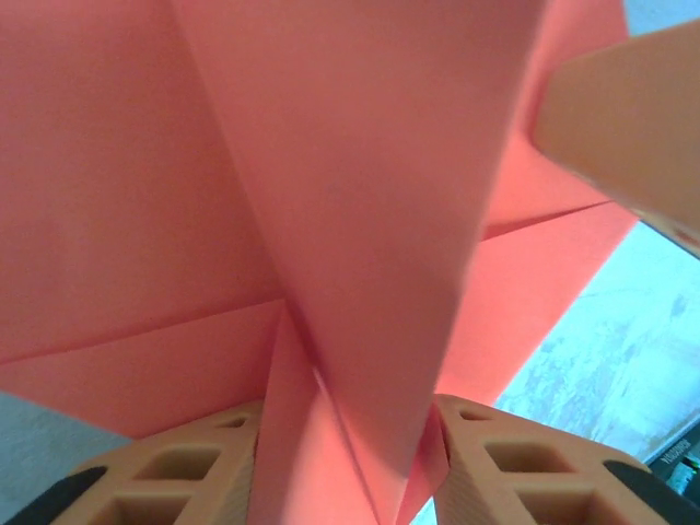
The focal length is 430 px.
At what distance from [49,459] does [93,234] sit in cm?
4.3

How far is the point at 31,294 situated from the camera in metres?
0.068

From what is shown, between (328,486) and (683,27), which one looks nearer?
(683,27)

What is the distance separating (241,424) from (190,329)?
0.020 metres

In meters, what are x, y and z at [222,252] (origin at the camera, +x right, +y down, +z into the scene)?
(-0.024, -0.001, 0.083)

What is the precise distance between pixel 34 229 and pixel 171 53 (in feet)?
0.117

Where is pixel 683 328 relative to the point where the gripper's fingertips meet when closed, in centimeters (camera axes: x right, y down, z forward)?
(21.3, 0.9, 17.4)

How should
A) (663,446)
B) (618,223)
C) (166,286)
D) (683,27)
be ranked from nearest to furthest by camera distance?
(683,27) < (166,286) < (618,223) < (663,446)

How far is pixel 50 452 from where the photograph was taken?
0.077m

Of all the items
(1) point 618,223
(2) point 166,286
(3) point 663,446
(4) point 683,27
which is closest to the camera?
(4) point 683,27

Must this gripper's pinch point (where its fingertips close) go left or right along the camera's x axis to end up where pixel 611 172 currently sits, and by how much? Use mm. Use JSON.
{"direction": "right", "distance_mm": 42}

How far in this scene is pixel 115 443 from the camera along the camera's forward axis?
0.272 feet

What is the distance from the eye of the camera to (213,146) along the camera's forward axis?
77 mm

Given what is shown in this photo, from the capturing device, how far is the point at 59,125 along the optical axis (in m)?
0.064

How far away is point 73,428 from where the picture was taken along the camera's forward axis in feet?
0.255

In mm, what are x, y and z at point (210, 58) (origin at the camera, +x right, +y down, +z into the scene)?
(-21, -32, 67)

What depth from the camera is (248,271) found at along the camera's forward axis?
0.087 m

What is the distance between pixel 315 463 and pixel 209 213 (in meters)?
0.056

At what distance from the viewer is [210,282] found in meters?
0.083

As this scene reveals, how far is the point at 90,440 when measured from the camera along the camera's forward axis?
80 mm

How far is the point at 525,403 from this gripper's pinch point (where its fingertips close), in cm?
11.2

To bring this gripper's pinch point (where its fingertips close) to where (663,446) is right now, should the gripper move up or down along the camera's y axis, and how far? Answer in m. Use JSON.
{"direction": "down", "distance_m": 0.110}

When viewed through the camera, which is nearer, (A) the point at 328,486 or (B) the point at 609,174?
(B) the point at 609,174

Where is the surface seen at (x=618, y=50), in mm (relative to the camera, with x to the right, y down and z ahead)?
(43, -33, 66)

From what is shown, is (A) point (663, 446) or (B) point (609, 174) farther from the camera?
(A) point (663, 446)

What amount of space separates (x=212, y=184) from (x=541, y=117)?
62 millimetres
